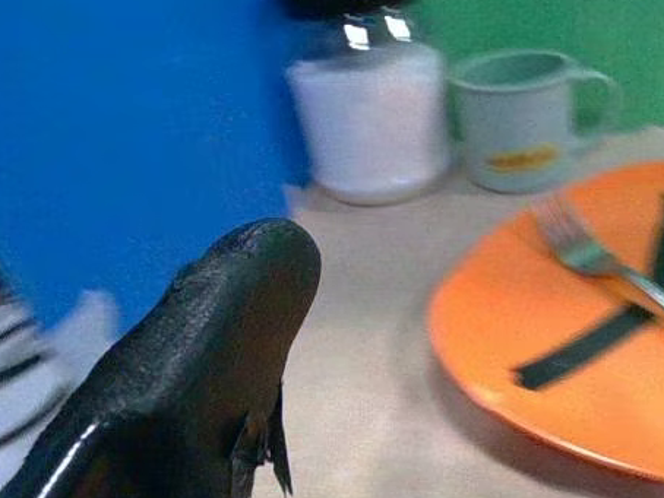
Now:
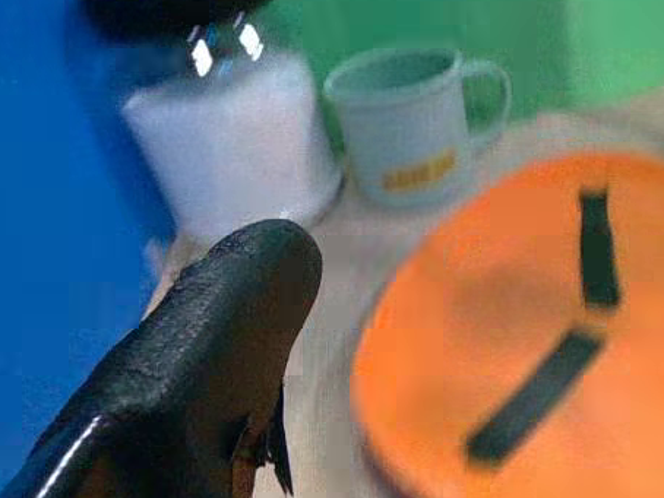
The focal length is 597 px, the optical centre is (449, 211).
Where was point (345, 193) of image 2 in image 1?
[456, 169]
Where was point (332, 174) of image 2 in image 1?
[447, 152]
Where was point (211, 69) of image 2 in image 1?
[364, 50]
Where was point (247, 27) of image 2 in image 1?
[398, 18]
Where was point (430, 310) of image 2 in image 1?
[509, 270]
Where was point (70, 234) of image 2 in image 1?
[237, 163]
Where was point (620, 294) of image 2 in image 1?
out of view
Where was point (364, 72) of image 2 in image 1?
[488, 68]
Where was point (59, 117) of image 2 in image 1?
[243, 72]
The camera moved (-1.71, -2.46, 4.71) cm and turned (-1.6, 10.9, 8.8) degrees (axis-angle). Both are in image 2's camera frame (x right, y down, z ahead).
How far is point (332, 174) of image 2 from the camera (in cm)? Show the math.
In image 1: (447, 152)
Lens distortion: small
Without the rotation = (447, 152) rotated by (1.6, -10.9, -8.8) degrees = (322, 144)
Shift in y = 144 - 174 = -30 px
Pixels from centre = 144 - 211 = -67 px
Depth = (focal length * move down - pixels from centre * move ahead) / shift = (597 * (-2.46) - (-67) * 4.71) / (-30) = (-1468.62 - (-315.57)) / (-30) = -1153.05 / (-30) = 38.4 cm
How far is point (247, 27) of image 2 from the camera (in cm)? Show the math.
In image 1: (398, 18)
Lens distortion: small
Without the rotation = (398, 18) rotated by (1.6, -10.9, -8.8) degrees = (247, 11)
Shift in y = 11 - 27 = -16 px
Pixels from centre = 11 - 211 = -200 px
Depth = (focal length * move down - pixels from centre * move ahead) / shift = (597 * (-2.46) - (-200) * 4.71) / (-16) = (-1468.62 - (-942)) / (-16) = -526.62 / (-16) = 32.9 cm
